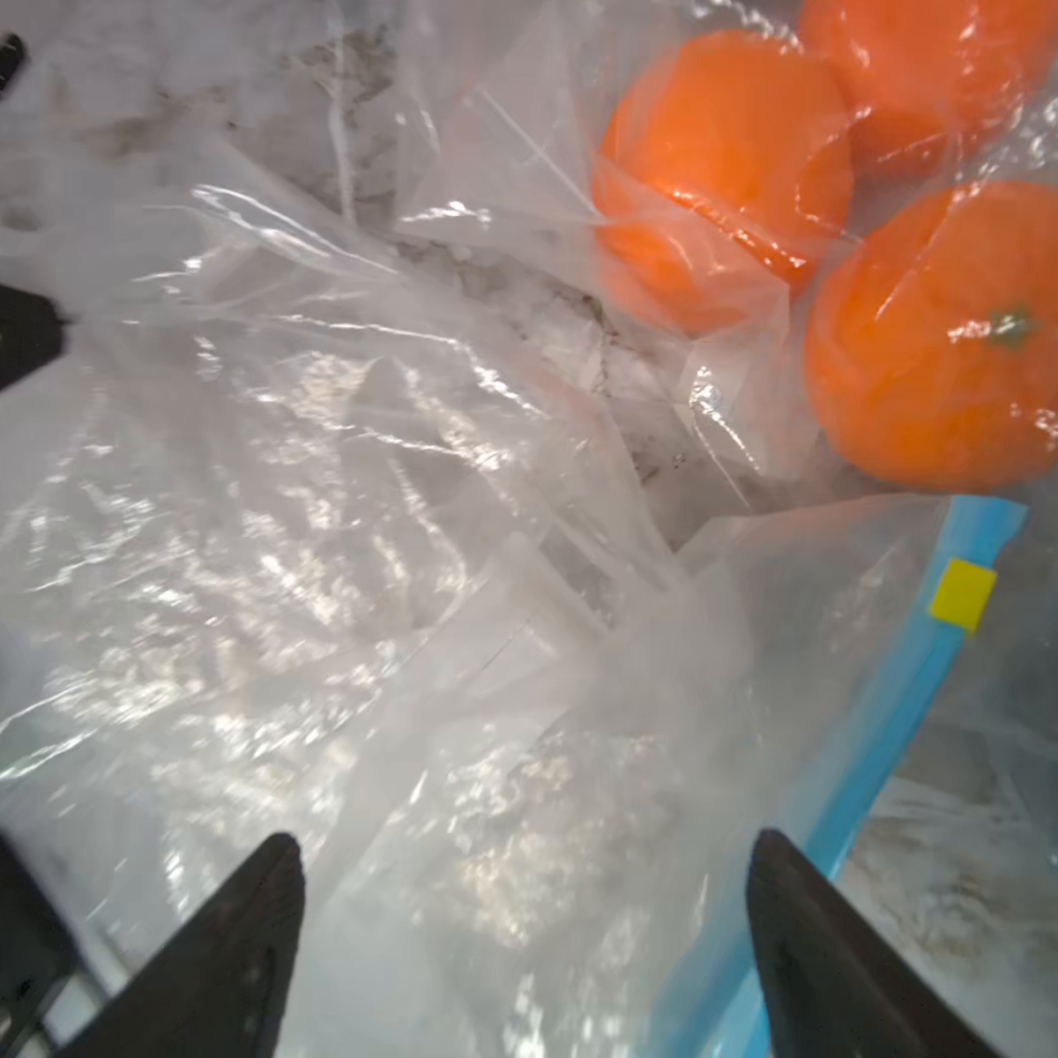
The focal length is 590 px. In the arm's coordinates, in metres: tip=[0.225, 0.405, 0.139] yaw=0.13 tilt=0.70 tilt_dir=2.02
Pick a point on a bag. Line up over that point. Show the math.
Bag: at (331, 551)
Where the gripper would land: (615, 749)
Error right in the image ≈ -0.114 m
Error up in the image ≈ 0.068 m
Image right, in the arm's axes = (cos(yaw), sin(yaw)) = (cos(0.13), sin(0.13)) = (0.992, 0.130)
Image up, in the arm's axes = (-sin(yaw), cos(yaw)) = (-0.130, 0.992)
Move = error right × image right + error up × image up = -0.114 × (0.992, 0.130) + 0.068 × (-0.130, 0.992) = (-0.122, 0.053) m
Target = tip + move = (0.225, 0.405) + (-0.122, 0.053) = (0.103, 0.458) m
Length of the move = √((-0.122)² + 0.053²) = 0.133 m
Already lined up (within 0.02 m)? 0.133 ≥ 0.02, so no
